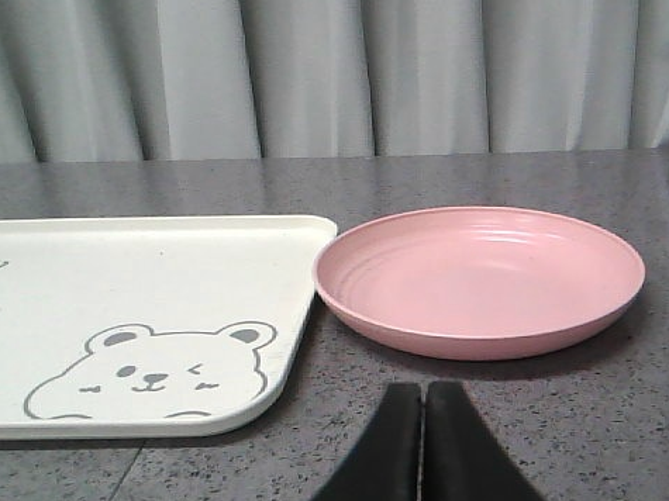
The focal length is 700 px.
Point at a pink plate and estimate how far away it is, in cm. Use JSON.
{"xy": [455, 282], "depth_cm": 44.8}
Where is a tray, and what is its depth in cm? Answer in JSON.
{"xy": [126, 327], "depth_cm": 40.8}
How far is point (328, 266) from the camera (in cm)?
43.6
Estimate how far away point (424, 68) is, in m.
0.756
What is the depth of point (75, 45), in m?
0.729
